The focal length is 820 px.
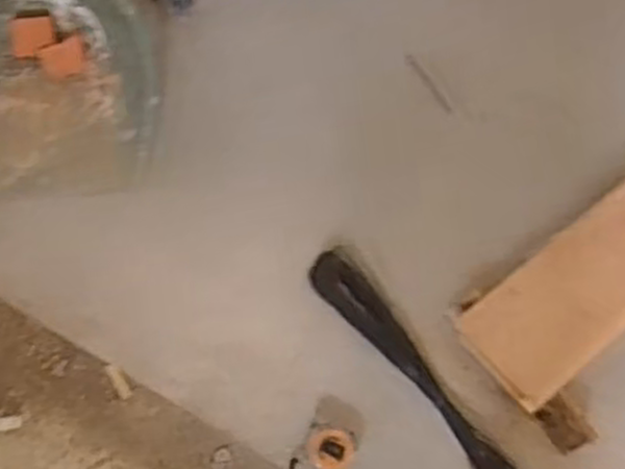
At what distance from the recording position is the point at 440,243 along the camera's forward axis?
1560mm

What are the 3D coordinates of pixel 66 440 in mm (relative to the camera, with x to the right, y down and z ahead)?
(-389, 327, 1241)

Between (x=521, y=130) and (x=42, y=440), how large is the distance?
1057 millimetres

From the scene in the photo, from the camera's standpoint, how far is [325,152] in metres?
1.485

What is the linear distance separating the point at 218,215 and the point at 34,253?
0.327m

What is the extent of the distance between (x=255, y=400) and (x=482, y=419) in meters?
0.350

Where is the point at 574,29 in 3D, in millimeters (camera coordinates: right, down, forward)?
(486, -391, 1738)

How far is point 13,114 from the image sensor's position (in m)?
1.431

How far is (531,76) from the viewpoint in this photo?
1.686 meters

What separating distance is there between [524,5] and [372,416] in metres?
0.895

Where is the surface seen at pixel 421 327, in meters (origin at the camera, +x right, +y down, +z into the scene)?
(0.168, 0.153, 1.389)

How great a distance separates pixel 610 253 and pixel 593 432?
285 mm

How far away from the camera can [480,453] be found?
4.254 feet

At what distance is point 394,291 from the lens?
1.440 meters

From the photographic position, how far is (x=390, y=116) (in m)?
1.557

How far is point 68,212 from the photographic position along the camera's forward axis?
1.393 m

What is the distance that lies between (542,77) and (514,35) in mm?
96

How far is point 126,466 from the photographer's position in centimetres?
123.7
